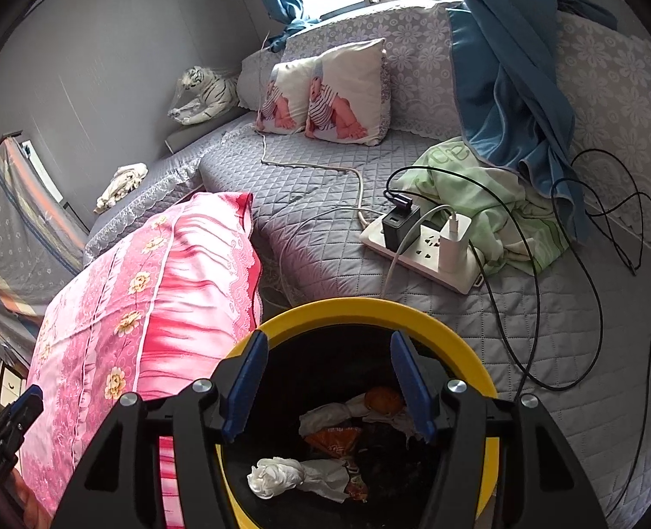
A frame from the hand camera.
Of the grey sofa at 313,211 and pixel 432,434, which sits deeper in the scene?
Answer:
I think the grey sofa at 313,211.
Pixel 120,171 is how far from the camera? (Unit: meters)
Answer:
Looks like 1.448m.
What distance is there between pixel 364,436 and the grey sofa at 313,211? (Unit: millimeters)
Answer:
It comes to 437mm.
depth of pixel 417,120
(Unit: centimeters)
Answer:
It's about 73.3cm away.
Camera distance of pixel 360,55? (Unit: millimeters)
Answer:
636mm from the camera.
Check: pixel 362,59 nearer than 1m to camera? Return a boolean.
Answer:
True
